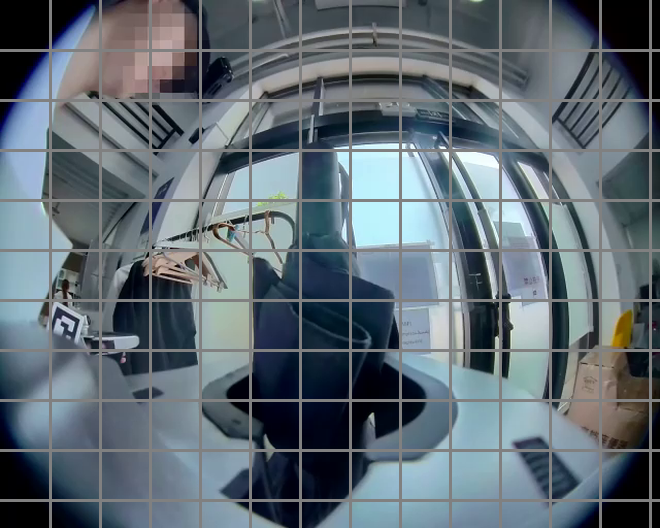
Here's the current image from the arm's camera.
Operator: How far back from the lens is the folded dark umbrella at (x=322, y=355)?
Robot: About 5.8 cm.
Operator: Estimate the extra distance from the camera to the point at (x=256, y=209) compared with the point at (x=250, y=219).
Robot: About 46.5 cm.
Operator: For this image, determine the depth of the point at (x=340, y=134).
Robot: About 100.7 cm.
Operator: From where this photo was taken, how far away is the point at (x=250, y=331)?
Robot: About 76.1 cm.
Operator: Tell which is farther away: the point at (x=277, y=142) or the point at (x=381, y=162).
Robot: The point at (x=277, y=142).
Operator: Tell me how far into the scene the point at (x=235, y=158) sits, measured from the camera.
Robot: About 111.5 cm.
